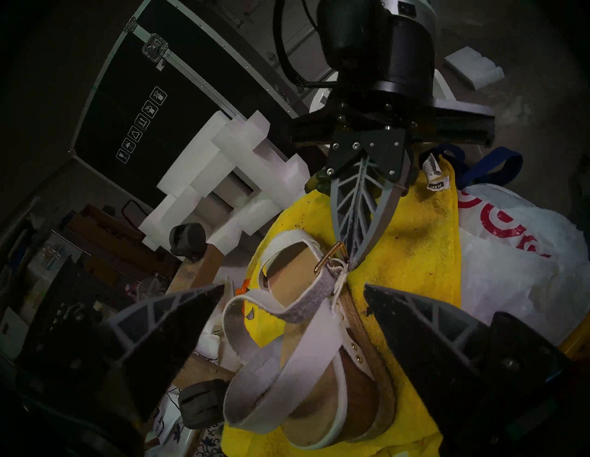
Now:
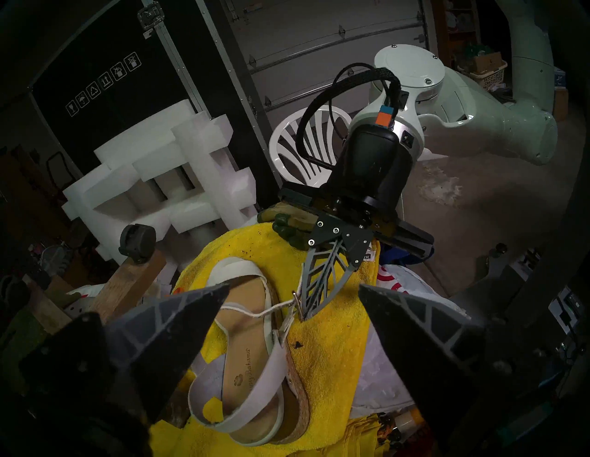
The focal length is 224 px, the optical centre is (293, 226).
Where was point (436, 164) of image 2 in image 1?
[497, 88]
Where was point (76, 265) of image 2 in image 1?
hidden
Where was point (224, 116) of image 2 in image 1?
[257, 112]
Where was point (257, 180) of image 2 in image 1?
[309, 163]
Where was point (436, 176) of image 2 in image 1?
[501, 99]
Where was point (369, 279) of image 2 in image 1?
[448, 210]
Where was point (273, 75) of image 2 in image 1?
[296, 60]
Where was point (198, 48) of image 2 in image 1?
[210, 59]
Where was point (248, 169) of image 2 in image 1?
[296, 155]
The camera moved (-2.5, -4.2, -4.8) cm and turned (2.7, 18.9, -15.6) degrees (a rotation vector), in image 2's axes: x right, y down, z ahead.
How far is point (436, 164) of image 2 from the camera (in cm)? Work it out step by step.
Match in image 1: (497, 88)
Lens distortion: too large to triangulate
Depth by eye ≈ 176.7 cm
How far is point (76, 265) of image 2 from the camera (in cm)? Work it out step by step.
Match in image 1: hidden, so can't triangulate
Depth by eye ≈ 130.8 cm
